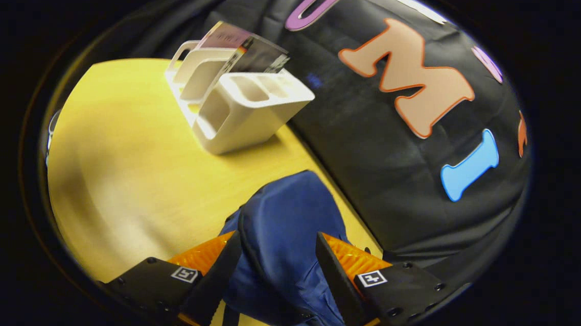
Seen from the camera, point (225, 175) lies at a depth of 28.2 centimetres.
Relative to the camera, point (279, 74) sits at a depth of 42.4 centimetres.
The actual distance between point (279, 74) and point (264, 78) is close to 12.3 centimetres.
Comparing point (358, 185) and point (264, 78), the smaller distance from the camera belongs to point (264, 78).
